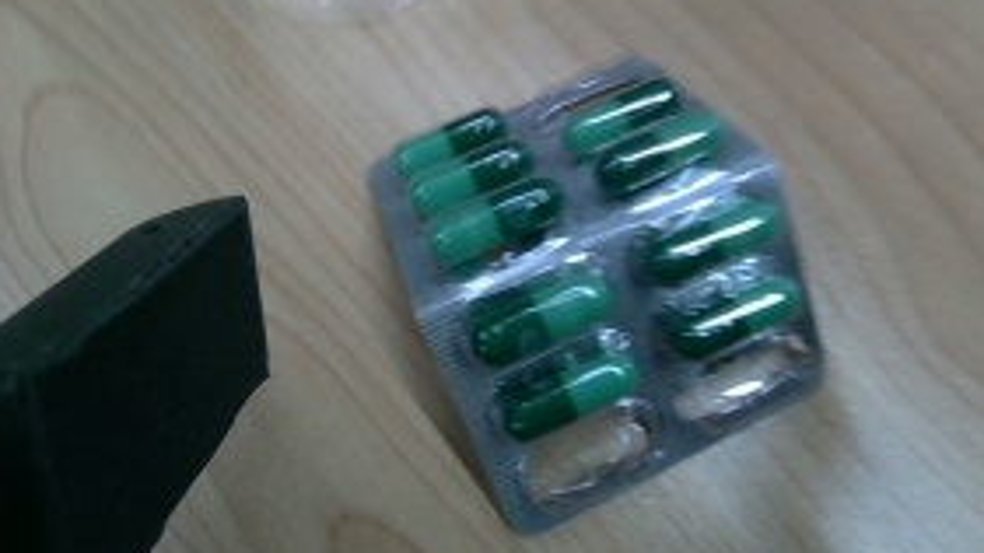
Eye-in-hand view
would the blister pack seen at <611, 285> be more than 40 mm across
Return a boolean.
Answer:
True
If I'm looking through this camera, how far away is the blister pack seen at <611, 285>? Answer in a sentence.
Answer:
The blister pack seen at <611, 285> lies at roughly 11.4 cm from the camera.
